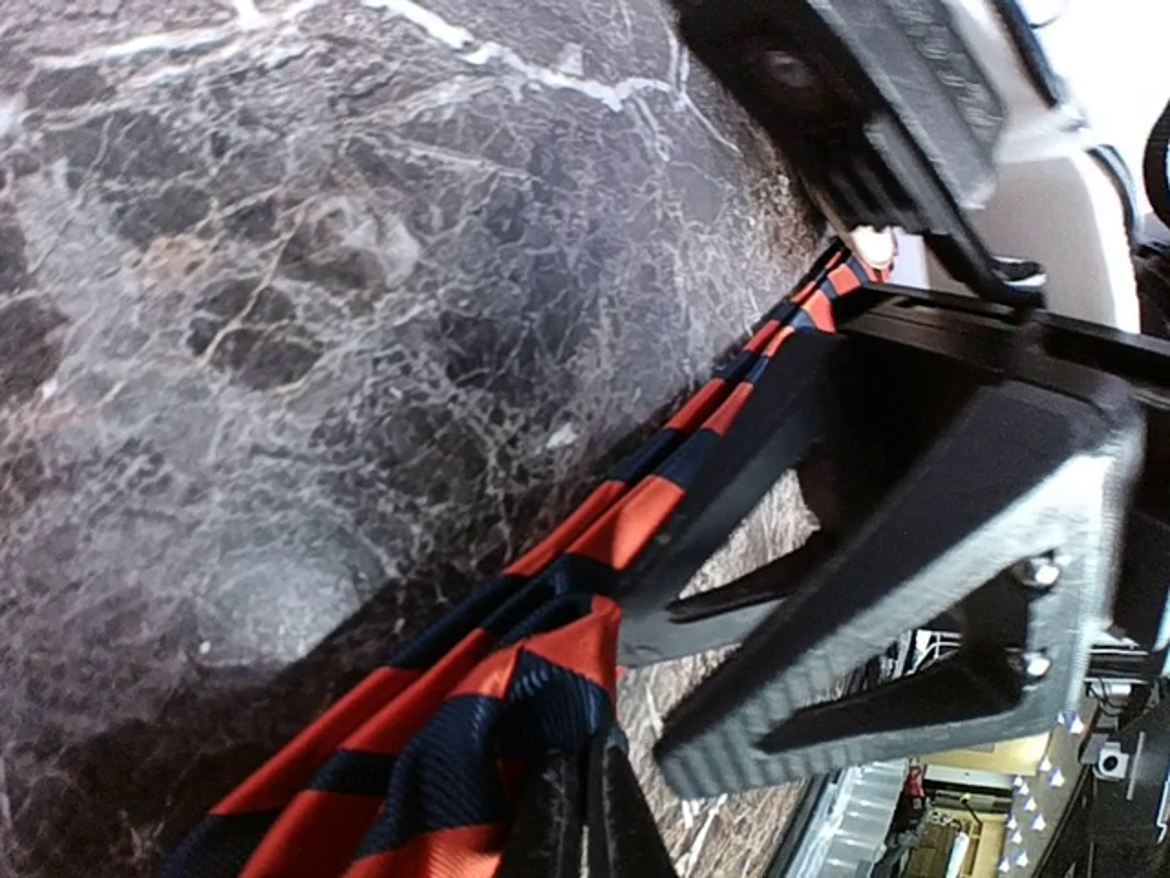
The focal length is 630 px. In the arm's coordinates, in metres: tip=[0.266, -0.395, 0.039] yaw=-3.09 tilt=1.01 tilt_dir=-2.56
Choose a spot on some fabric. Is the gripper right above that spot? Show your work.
Fabric: pixel (399, 785)
Going straight down, the gripper lands at: (584, 774)
Error right in the image ~ -0.032 m
Error up in the image ~ 0.010 m
Image right, in the arm's axes = (cos(yaw), sin(yaw)) = (cos(-3.09), sin(-3.09)) = (-0.999, -0.052)
Image up, in the arm's axes = (-sin(yaw), cos(yaw)) = (0.052, -0.999)
Move = error right * image right + error up * image up = -0.032 * (-0.999, -0.052) + 0.010 * (0.052, -0.999) = (0.032, -0.008) m
Target = tip + move = (0.266, -0.395) + (0.032, -0.008) = (0.298, -0.403) m
Distance to move = sqrt(0.032**2 + (-0.008)**2) = 0.033 m
Lined up (within 0.02 m)? 0.033 >= 0.02, so no
